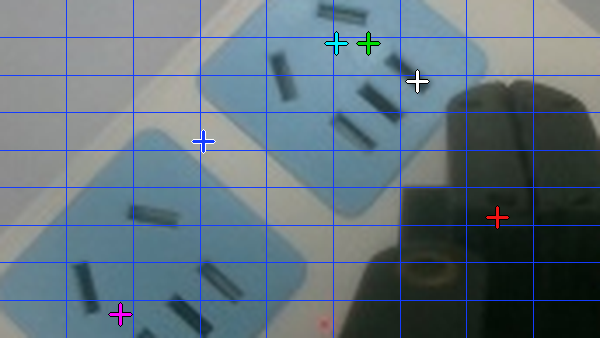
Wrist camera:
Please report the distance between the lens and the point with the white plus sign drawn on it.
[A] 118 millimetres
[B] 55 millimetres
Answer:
[A] 118 millimetres
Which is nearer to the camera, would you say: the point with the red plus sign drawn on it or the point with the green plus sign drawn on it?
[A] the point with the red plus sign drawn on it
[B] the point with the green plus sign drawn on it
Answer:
[A] the point with the red plus sign drawn on it
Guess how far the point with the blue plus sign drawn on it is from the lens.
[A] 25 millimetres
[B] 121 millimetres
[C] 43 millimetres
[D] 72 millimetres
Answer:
[B] 121 millimetres
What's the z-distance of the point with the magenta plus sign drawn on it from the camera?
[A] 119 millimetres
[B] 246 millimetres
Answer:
[A] 119 millimetres
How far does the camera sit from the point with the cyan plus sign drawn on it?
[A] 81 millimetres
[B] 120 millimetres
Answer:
[B] 120 millimetres
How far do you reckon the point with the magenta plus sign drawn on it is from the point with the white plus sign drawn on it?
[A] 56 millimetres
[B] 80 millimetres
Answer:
[A] 56 millimetres
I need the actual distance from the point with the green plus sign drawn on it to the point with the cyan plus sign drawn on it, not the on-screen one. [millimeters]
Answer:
5 millimetres.
